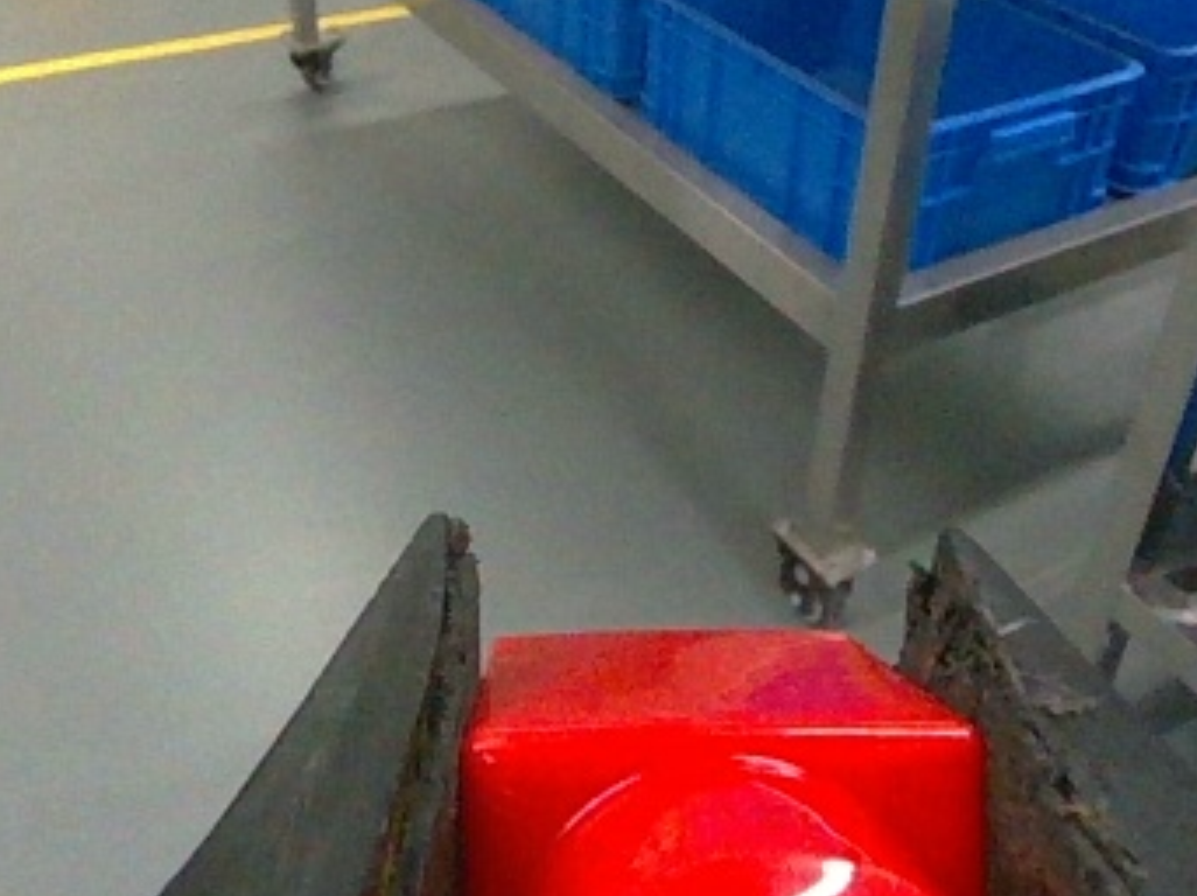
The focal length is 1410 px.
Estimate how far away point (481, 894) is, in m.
0.08
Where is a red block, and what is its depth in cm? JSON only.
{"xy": [726, 831], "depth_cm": 7.4}
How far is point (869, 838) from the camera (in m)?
0.08
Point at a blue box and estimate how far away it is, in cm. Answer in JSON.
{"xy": [1037, 103], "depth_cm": 128.9}
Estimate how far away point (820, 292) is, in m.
1.30
